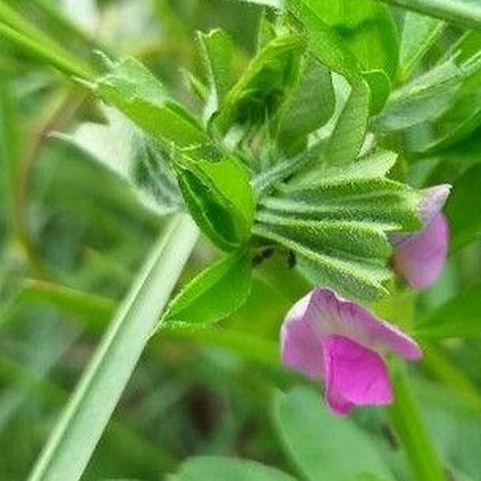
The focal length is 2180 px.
1. Give me the width of the pink flower @ (x=342, y=348), please. In centimetres, please.
About 1.3 cm, judging by the image.
2. The flower petal @ (x=336, y=323): how long? In centimetres, please.
It measures roughly 1.5 cm.
3. If I'm looking through this camera, how far away is the flower petal @ (x=336, y=323)? In centimetres, please.
About 23.6 cm from the camera.
